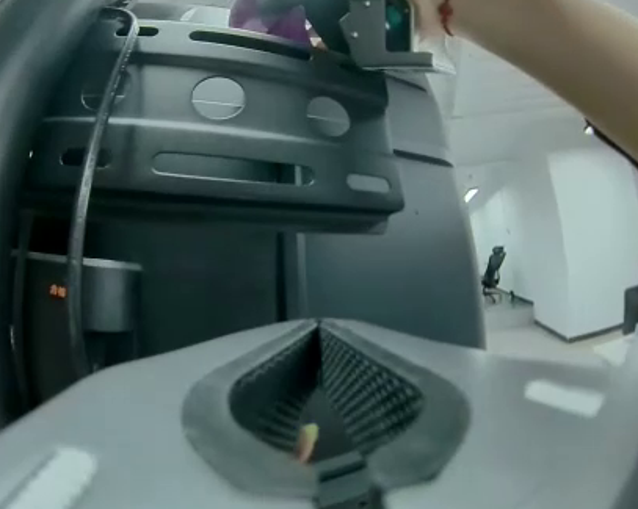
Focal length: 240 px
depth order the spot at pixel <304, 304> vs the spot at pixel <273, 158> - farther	The spot at pixel <304, 304>
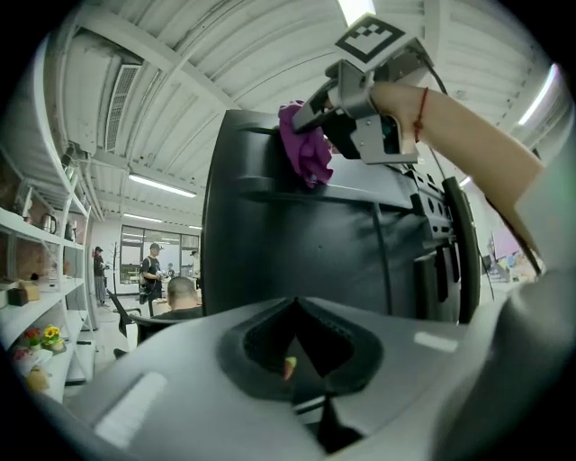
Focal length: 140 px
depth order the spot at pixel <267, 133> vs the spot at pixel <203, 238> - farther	The spot at pixel <267, 133>
